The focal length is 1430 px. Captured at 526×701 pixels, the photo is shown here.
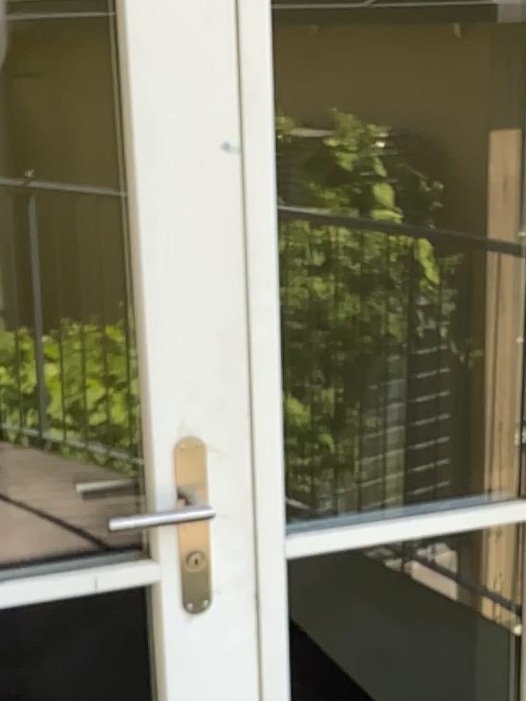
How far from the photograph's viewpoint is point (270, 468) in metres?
1.79

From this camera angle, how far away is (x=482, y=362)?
9.24 ft

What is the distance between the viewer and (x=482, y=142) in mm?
2751

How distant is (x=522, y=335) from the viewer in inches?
73.1

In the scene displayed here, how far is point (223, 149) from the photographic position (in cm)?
167

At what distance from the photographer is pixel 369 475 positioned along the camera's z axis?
2936mm

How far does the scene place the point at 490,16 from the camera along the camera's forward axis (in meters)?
2.66

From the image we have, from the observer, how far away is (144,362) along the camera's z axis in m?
1.70
